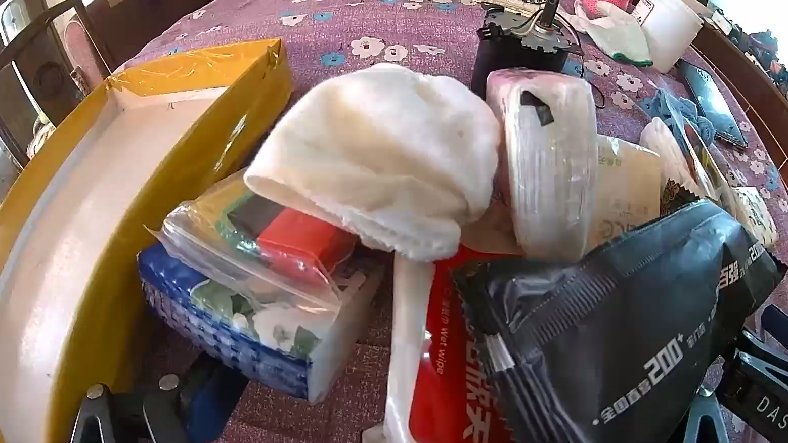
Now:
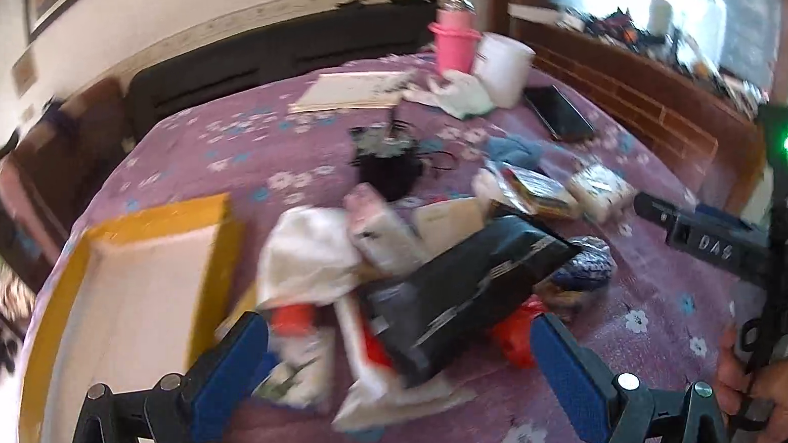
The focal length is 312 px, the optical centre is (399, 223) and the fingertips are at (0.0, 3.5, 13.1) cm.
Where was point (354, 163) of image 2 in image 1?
[482, 41]
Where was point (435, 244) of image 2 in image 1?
[598, 208]
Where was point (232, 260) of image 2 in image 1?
[254, 125]
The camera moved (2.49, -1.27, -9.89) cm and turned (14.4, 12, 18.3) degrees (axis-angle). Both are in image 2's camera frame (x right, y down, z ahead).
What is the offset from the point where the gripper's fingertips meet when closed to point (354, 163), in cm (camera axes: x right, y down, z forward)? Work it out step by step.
Match in image 1: (482, 41)
Lens distortion: too large to triangulate
Depth ≈ 29.3 cm
Right of the camera ≈ -4.3 cm
Down from the camera ≈ -5.8 cm
From the fingertips = (right, down, depth) − fingertips = (-4.3, -5.8, 29.3) − (0.0, 3.5, 13.1) = (-4.3, -9.3, 16.2) cm
If I closed now, would that point be between the fingertips? no
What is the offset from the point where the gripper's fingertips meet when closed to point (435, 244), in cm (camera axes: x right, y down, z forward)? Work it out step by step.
Match in image 1: (598, 208)
Lens distortion: too large to triangulate
Depth ≈ 21.6 cm
Right of the camera = (x − centre x) × depth / focal length = (435 − 399) × 21.6 / 312 = 2.5 cm
Down from the camera = (y − centre y) × depth / focal length = (244 − 223) × 21.6 / 312 = 1.5 cm
From the fingertips = (right, down, depth) − fingertips = (2.5, 1.5, 21.6) − (0.0, 3.5, 13.1) = (2.5, -2.0, 8.5) cm
If I closed now, would that point be between the fingertips? no
